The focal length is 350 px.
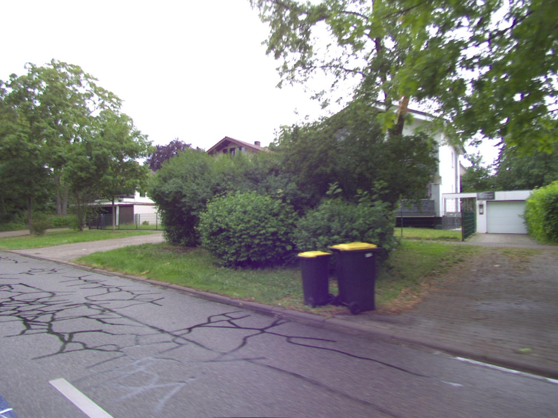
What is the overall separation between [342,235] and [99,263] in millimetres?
7813

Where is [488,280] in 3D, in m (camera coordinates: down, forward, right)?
(1.54, 8.02, 4.58)

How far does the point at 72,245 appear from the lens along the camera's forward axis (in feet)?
59.6

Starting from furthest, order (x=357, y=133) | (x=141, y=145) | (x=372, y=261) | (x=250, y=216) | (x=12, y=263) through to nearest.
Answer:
(x=141, y=145), (x=12, y=263), (x=357, y=133), (x=250, y=216), (x=372, y=261)

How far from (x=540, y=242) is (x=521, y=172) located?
38.8 metres

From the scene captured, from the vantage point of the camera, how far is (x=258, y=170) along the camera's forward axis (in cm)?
1043

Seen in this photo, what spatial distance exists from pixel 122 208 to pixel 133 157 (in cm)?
1411

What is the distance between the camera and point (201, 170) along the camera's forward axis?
12192 millimetres

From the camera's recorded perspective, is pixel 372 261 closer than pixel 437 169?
Yes

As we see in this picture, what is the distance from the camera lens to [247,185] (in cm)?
1061

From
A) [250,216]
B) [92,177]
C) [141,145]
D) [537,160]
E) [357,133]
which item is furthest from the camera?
[537,160]

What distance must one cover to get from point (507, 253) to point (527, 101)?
317 inches

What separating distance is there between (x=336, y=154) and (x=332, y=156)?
1.40 metres

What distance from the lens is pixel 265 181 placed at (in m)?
10.00

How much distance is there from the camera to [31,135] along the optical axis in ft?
79.6

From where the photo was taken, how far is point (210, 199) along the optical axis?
10836 mm

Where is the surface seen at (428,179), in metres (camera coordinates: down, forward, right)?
(-0.80, 9.96, 4.10)

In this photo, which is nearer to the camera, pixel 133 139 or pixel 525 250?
pixel 525 250

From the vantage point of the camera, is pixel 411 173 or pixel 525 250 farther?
pixel 525 250

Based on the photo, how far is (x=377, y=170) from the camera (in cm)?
937

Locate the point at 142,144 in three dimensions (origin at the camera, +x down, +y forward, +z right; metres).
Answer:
(-4.53, 24.35, -9.85)

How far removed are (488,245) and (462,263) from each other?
4948 millimetres

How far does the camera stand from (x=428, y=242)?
1431 centimetres
